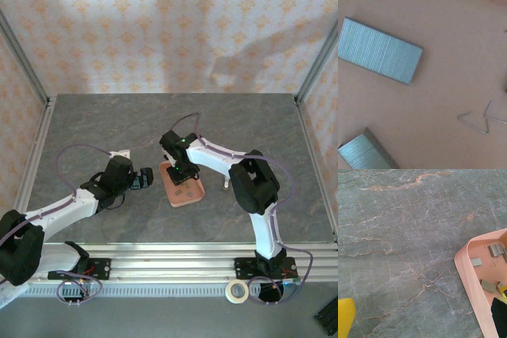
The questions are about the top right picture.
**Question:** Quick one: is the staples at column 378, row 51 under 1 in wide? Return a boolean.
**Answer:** true

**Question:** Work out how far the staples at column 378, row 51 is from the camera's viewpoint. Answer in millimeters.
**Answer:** 82 mm

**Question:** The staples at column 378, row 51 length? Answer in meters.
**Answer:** 0.026 m

